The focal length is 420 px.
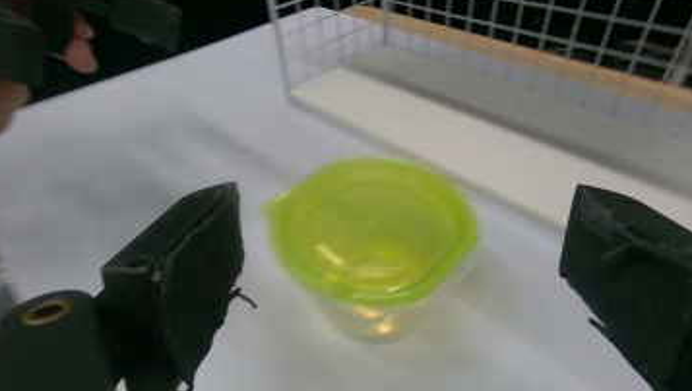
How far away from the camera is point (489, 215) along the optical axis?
0.30 m

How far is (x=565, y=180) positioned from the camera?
11.96 inches

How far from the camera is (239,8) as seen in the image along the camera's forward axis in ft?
2.69

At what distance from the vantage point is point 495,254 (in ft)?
0.91

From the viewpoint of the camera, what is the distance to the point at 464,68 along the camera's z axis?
444 millimetres

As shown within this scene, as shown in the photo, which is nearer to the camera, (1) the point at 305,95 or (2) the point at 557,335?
(2) the point at 557,335

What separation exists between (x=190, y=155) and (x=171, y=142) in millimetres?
34

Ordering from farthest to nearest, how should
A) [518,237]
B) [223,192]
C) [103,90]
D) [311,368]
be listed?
[103,90], [518,237], [311,368], [223,192]

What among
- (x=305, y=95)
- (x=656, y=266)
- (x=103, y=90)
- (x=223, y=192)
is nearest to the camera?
(x=656, y=266)

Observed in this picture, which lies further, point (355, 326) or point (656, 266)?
point (355, 326)

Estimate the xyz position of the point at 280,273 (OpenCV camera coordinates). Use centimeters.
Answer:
(-4.3, 5.1, 27.7)

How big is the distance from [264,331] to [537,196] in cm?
20.5

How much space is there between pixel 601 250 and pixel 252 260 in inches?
9.36

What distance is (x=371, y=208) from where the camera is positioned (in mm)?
238

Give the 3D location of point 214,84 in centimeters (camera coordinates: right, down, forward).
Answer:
(-15.1, -12.9, 48.8)

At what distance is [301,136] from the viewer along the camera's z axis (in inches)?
15.57

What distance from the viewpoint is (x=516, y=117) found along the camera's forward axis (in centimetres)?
37.1

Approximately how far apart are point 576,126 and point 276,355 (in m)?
0.30

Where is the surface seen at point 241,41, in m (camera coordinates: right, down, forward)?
(-0.143, -0.212, 0.580)

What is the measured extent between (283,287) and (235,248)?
0.18 m

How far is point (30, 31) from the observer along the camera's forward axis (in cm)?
17.4

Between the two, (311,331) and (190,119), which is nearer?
(311,331)

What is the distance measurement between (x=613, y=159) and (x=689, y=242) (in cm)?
29.4
